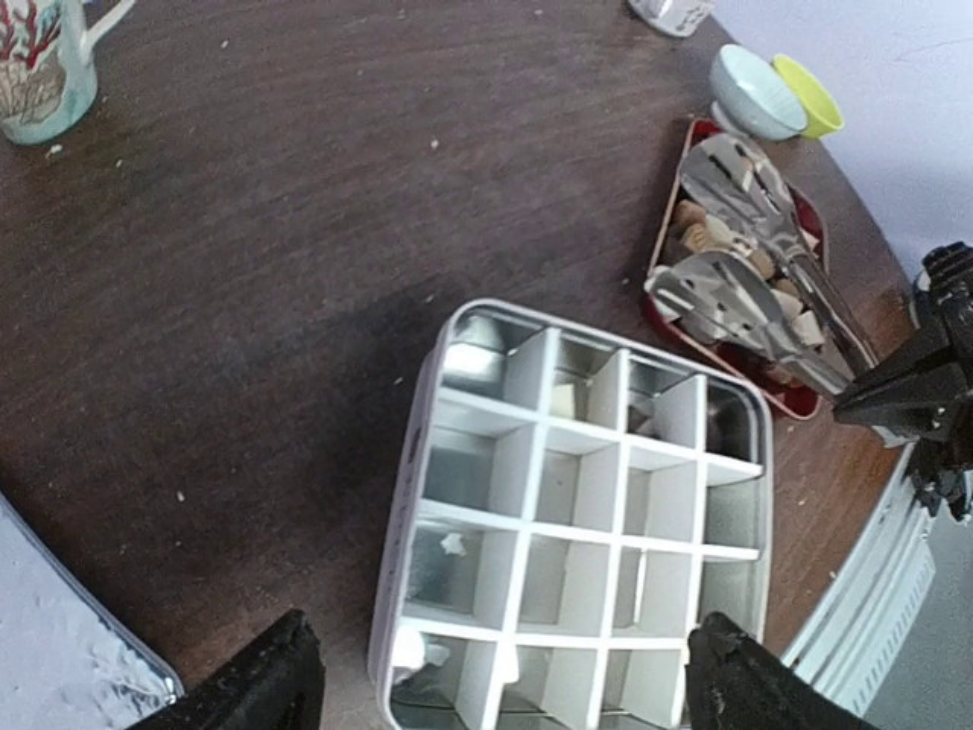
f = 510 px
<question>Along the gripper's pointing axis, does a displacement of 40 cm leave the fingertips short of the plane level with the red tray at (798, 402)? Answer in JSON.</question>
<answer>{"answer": false}</answer>
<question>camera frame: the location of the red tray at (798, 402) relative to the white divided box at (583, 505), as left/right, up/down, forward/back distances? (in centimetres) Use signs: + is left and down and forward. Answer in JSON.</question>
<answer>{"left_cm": -17.7, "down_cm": -4.6, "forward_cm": 8.3}</answer>
